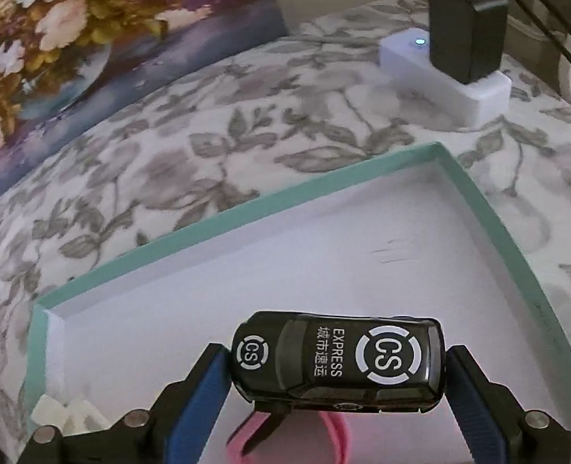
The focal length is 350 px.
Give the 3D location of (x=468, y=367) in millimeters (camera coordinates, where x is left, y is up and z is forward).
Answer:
(-51, -38, 83)

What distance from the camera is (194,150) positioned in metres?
0.283

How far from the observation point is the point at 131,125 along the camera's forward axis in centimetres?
35.2

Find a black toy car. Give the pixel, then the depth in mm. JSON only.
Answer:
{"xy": [338, 363], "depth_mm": 93}

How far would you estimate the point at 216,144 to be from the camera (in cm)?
27.8

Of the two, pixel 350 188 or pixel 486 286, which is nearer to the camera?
pixel 486 286

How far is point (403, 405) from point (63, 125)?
485 mm

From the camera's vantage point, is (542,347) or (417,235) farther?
(417,235)

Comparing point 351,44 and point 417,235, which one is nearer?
point 417,235

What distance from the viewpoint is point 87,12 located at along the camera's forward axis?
29.7 centimetres

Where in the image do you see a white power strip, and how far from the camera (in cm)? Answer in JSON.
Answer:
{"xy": [440, 76], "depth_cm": 21.7}

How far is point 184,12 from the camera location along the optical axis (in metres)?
0.329

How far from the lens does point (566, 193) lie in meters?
0.168

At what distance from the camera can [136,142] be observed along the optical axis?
324mm

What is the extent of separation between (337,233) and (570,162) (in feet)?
0.572

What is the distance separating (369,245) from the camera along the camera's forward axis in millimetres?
185

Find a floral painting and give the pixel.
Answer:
(72, 8)

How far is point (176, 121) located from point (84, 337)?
215 millimetres

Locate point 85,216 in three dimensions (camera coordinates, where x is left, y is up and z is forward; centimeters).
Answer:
(18.7, 1.7, 28.6)

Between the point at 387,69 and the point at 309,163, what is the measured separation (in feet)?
0.402
